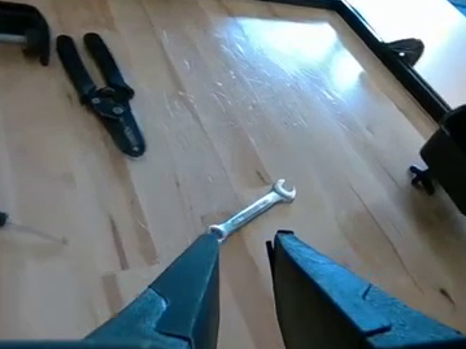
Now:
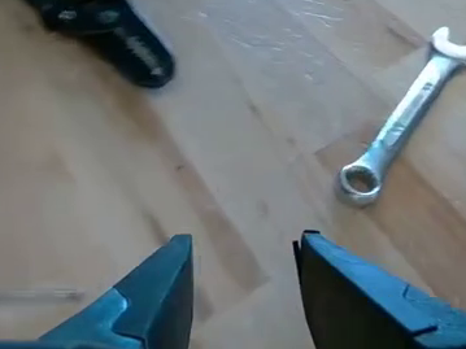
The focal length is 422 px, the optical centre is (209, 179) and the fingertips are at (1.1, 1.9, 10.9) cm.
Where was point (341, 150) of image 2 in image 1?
[213, 218]
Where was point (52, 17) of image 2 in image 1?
[87, 99]
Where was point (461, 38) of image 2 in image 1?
[288, 187]
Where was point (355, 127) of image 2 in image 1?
[223, 210]
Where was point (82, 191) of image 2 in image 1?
[79, 195]
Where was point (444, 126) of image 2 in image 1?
[264, 225]
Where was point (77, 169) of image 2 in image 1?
[79, 183]
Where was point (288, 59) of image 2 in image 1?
[203, 166]
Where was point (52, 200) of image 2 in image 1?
[62, 194]
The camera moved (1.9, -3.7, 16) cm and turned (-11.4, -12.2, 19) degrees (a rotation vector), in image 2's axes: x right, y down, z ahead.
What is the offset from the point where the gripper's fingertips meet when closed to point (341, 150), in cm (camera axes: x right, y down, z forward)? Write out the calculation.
In image 1: (213, 218)
Lens distortion: small
Corrected for the turn = (213, 218) rotated by (11.4, 12.2, -19) degrees = (302, 116)
Parallax in x = 302 - 341 = -39 px
Pixels from centre = 302 - 209 = 93 px
Depth = (focal length * move right - pixels from centre * move ahead) / parallax = (422 * 1.9 - 93 * 16) / (-39) = (801.8 - 1488) / (-39) = -686.2 / (-39) = 17.6 cm
Right of the camera = (x - centre x) * depth / focal length = (341 - 209) * 17.6 / 422 = 5.5 cm
Down from the camera = (y - centre y) * depth / focal length = (150 - 179) * 17.6 / 422 = -1.2 cm
From the fingertips = (right, down, depth) - fingertips = (5.5, -1.2, 17.6) - (1.1, 1.9, 10.9) = (4.4, -3.1, 6.7) cm
If I closed now, would that point be between the fingertips? no
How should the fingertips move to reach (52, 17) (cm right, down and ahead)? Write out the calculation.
In image 1: (87, 99)
Lens distortion: small
Corrected for the turn = (87, 99) rotated by (11.4, 12.2, -19) degrees = (142, 45)
Parallax in x = 142 - 52 = 90 px
Pixels from centre = 142 - 209 = -67 px
Depth = (focal length * move right - pixels from centre * move ahead) / parallax = (422 * 1.9 - (-67) * 16) / 90 = (801.8 - (-1072)) / 90 = 1873.8 / 90 = 20.8 cm
Right of the camera = (x - centre x) * depth / focal length = (52 - 209) * 20.8 / 422 = -7.7 cm
Down from the camera = (y - centre y) * depth / focal length = (17 - 179) * 20.8 / 422 = -8.0 cm
From the fingertips = (right, down, depth) - fingertips = (-7.7, -8.0, 20.8) - (1.1, 1.9, 10.9) = (-8.8, -9.9, 9.9) cm
If I closed now, would that point be between the fingertips? no
